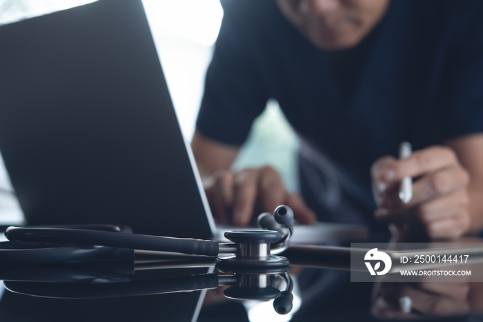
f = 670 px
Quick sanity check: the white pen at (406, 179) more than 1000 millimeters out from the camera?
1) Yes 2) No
2)
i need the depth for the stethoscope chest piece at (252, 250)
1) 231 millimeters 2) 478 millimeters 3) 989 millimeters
2)
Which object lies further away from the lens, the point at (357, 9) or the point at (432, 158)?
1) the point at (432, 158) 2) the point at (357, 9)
2)
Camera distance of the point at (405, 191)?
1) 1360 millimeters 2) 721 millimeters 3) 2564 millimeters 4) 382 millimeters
2)
